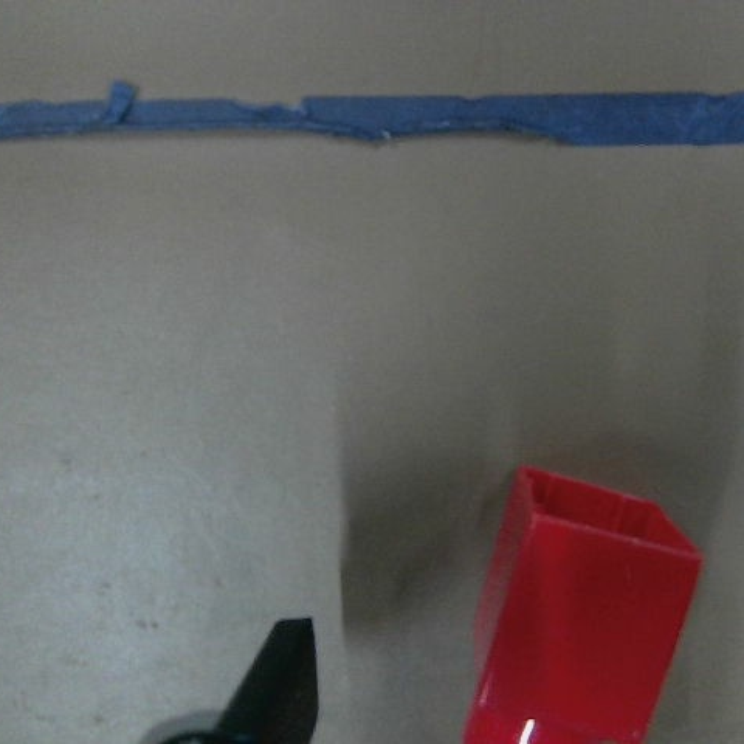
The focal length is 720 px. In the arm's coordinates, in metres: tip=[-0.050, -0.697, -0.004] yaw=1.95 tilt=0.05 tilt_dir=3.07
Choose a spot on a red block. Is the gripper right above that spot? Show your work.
Red block: pixel (586, 595)
Where the gripper would land: (530, 631)
Offset right in the picture ≈ 0.007 m
Offset up in the picture ≈ 0.022 m
Picture right, in the arm's axes = (cos(yaw), sin(yaw)) = (cos(1.95), sin(1.95)) = (-0.370, 0.929)
Picture up, in the arm's axes = (-sin(yaw), cos(yaw)) = (-0.929, -0.370)
Move = offset right × picture right + offset up × picture up = 0.007 × (-0.370, 0.929) + 0.022 × (-0.929, -0.370) = (-0.023, -0.002) m
Goal = tip + move = (-0.050, -0.697) + (-0.023, -0.002) = (-0.073, -0.699) m
Distance to move = √((-0.023)² + (-0.002)²) = 0.023 m
Lined up (within 0.02 m)? 0.023 ≥ 0.02, so no
